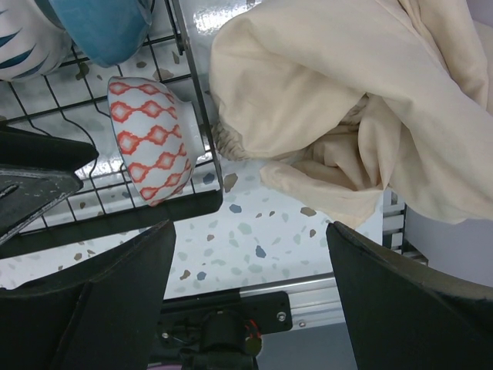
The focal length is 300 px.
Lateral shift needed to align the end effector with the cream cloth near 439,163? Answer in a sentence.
The arm's lateral step to align the jaws with the cream cloth near 439,163 is 14.3cm right.

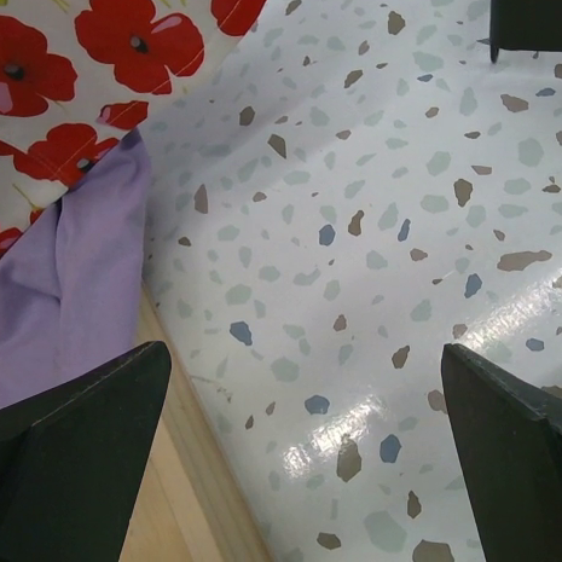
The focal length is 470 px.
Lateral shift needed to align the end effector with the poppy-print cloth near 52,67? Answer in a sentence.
The arm's lateral step to align the jaws with the poppy-print cloth near 52,67 is 14.7cm left.

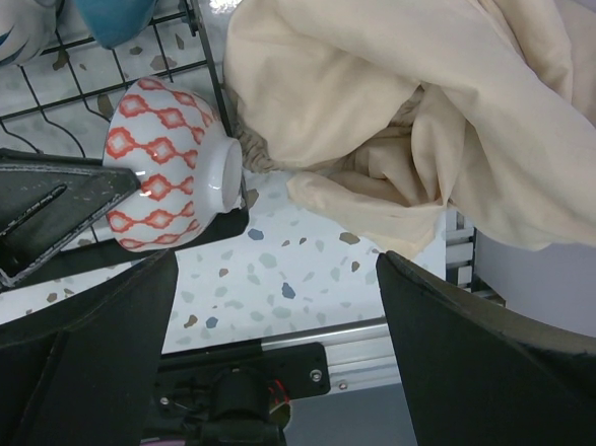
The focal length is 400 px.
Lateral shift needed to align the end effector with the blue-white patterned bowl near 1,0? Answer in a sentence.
The arm's lateral step to align the jaws with the blue-white patterned bowl near 1,0 is 15.3cm left.

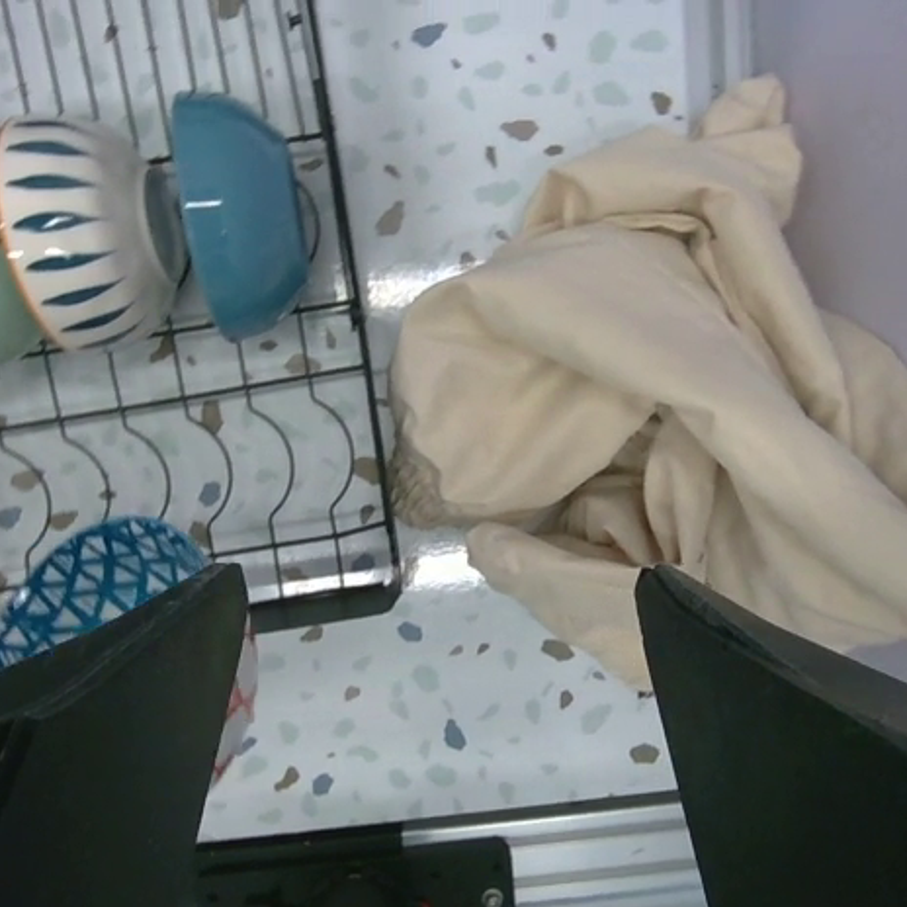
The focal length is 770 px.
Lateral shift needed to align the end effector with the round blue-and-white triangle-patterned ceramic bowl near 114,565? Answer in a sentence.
The arm's lateral step to align the jaws with the round blue-and-white triangle-patterned ceramic bowl near 114,565 is 11.6cm left.

